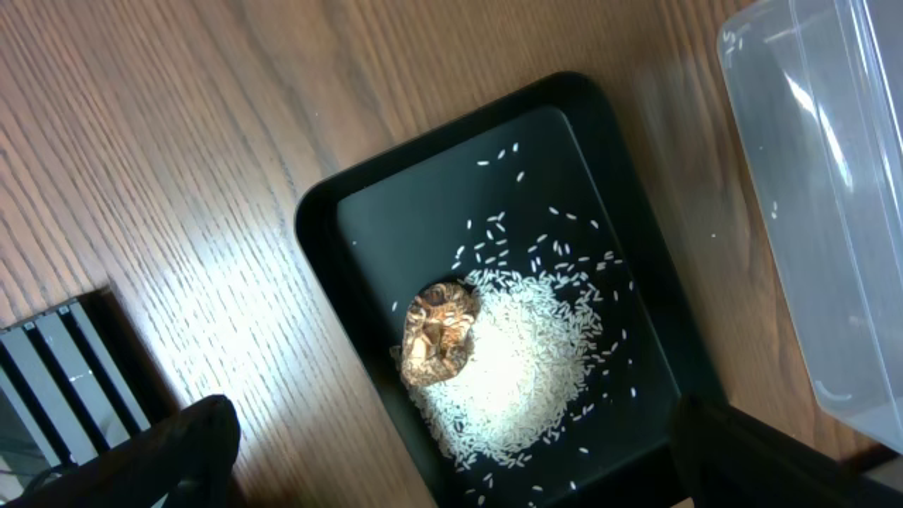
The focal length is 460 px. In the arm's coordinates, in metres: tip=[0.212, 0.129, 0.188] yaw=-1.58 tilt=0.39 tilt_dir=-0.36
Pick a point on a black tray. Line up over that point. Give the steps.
Black tray: at (384, 216)
Spot straight below the gripper: (409, 279)
Offset right in the picture ≈ -0.016 m
Offset up in the picture ≈ 0.039 m
Picture right, in the arm's axes = (cos(yaw), sin(yaw)) = (cos(-1.58), sin(-1.58)) = (-0.009, -1.000)
Picture up, in the arm's axes = (-sin(yaw), cos(yaw)) = (1.000, -0.009)
Move = offset right * picture right + offset up * picture up = -0.016 * (-0.009, -1.000) + 0.039 * (1.000, -0.009) = (0.039, 0.016) m
Target = tip + move = (0.212, 0.129) + (0.039, 0.016) = (0.251, 0.145) m
Length of the move = sqrt(0.039^2 + 0.016^2) = 0.042 m
Already lined up (within 0.02 m)? 0.042 >= 0.02, so no
